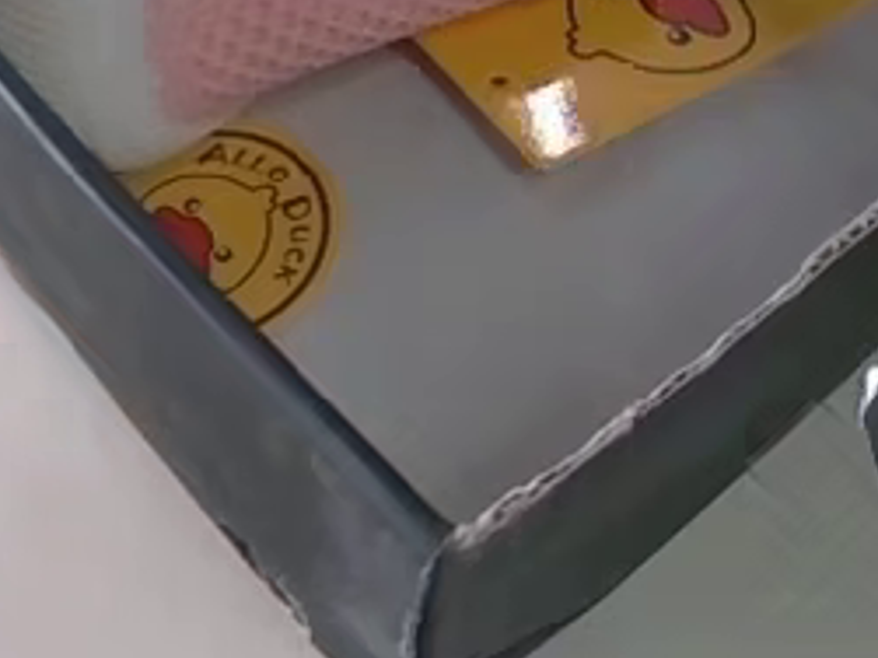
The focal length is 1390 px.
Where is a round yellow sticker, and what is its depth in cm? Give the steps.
Position in the image: (243, 215)
Edges: (194, 152), (315, 274)
Size in the image = √((315 − 194)² + (274 − 152)²) = 172 px
Physical size ≈ 3.0 cm
Distance = focal length × physical size ÷ size in the image = 1390 × 3.0 ÷ 172 = 24.2 cm
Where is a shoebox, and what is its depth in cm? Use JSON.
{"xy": [229, 449], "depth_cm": 15.9}
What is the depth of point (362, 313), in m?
0.219
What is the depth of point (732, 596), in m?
0.197
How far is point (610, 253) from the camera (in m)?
0.223
